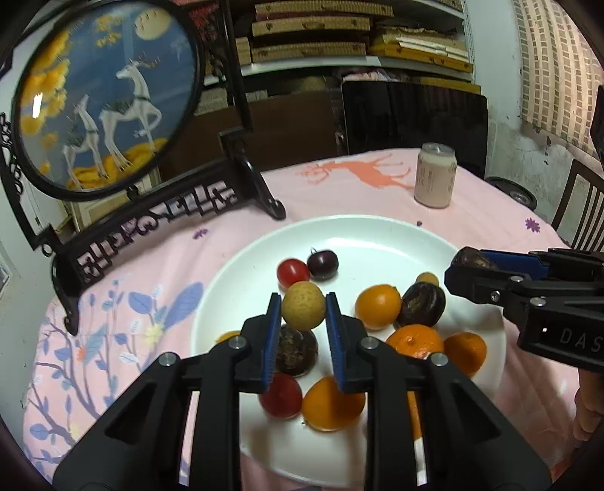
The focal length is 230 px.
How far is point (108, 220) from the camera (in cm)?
24.3
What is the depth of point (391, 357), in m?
0.07
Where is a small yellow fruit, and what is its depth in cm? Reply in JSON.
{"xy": [302, 307], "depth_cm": 10.8}
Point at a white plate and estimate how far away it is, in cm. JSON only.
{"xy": [376, 249], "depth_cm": 24.6}
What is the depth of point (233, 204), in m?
0.37
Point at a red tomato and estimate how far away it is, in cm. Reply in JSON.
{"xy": [282, 401], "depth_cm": 11.6}
